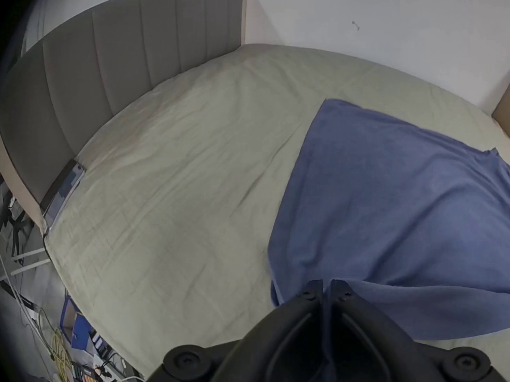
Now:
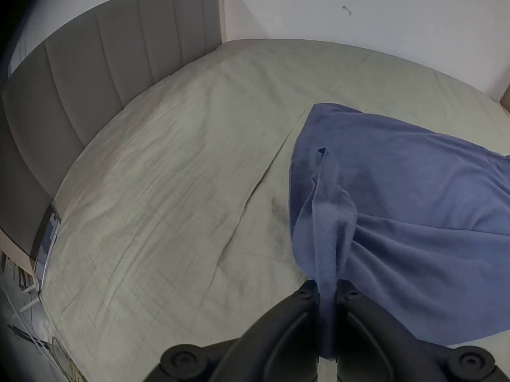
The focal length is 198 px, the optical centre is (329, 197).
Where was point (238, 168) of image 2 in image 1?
[267, 134]
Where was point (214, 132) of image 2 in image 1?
[246, 110]
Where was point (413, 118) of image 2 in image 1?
[403, 116]
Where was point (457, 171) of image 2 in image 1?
[437, 155]
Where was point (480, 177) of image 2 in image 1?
[458, 162]
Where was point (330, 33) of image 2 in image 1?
[339, 45]
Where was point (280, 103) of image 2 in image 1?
[298, 96]
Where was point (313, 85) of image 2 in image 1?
[324, 85]
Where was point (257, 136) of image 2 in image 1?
[281, 116]
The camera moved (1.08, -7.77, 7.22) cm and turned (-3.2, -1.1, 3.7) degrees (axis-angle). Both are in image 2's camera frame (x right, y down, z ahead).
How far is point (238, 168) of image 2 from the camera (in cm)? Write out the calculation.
In image 1: (267, 134)
Lens distortion: too large to triangulate
Depth by eye: about 23.1 cm
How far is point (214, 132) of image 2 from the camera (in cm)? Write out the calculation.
In image 1: (246, 110)
Lens distortion: too large to triangulate
Depth by eye: about 26.5 cm
